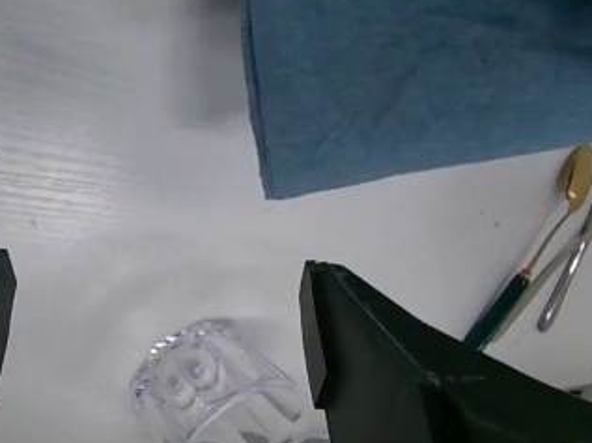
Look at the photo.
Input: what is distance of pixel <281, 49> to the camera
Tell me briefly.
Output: About 26.9 centimetres from the camera.
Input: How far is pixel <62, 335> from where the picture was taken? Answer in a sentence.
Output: Its depth is about 31.2 centimetres.
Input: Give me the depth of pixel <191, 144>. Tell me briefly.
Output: Looks like 30.5 centimetres.
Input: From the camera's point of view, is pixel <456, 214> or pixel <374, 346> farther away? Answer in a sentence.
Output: The farther one is pixel <456, 214>.
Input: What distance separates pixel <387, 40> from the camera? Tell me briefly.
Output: Somewhere near 29.0 centimetres.
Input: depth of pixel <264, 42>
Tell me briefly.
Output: Depth: 26.5 centimetres.
